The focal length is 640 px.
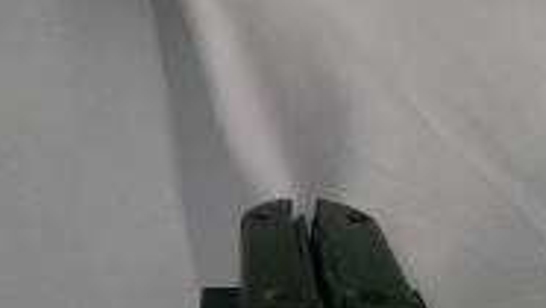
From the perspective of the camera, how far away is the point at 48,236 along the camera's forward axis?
0.475 ft

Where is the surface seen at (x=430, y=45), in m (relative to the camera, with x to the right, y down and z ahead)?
(0.041, -0.028, 0.171)

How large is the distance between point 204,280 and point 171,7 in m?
0.085

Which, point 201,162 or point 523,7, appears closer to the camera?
point 201,162

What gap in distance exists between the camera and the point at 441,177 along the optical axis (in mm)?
141

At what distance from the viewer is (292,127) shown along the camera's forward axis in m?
0.152

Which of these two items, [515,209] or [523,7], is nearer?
[515,209]

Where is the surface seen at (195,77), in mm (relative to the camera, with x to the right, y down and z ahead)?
(-21, -20, 170)

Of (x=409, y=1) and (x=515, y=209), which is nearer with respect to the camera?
(x=515, y=209)

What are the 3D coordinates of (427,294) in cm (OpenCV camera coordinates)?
(2.9, 2.7, 12.0)

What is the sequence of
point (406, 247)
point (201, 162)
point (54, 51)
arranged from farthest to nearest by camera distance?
point (54, 51) → point (201, 162) → point (406, 247)

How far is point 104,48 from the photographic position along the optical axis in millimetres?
177

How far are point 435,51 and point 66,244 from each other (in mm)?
105

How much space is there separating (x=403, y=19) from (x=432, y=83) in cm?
2.3

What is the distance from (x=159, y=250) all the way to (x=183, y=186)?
0.057 ft

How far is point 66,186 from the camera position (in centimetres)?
15.3

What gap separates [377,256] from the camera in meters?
0.082

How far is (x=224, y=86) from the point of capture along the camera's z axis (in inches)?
6.31

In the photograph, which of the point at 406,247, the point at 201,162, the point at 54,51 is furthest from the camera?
the point at 54,51

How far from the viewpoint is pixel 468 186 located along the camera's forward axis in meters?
0.138

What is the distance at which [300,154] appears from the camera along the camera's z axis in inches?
5.77

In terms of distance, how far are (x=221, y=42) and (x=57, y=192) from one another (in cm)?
5.6
